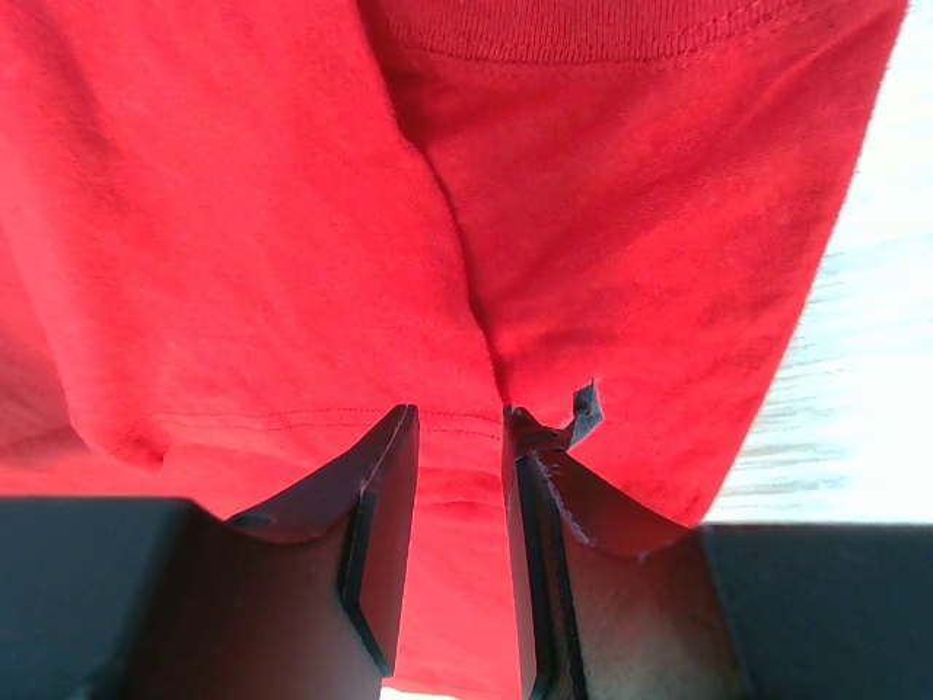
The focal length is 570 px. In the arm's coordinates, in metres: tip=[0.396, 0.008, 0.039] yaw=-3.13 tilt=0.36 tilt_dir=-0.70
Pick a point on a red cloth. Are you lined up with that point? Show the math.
Red cloth: at (289, 219)
Going straight down, the gripper lands at: (475, 379)
Gap right in the picture ≈ -0.051 m
Gap up in the picture ≈ 0.042 m
Picture right, in the arm's axes = (cos(yaw), sin(yaw)) = (cos(-3.13), sin(-3.13)) = (-1.000, -0.012)
Picture up, in the arm's axes = (-sin(yaw), cos(yaw)) = (0.012, -1.000)
Move = gap right × picture right + gap up × picture up = -0.051 × (-1.000, -0.012) + 0.042 × (0.012, -1.000) = (0.052, -0.041) m
New position = tip + move = (0.396, 0.008) + (0.052, -0.041) = (0.448, -0.033) m
Length of the move = √(0.052² + (-0.041)²) = 0.066 m
Lined up (within 0.02 m)? 0.066 ≥ 0.02, so no
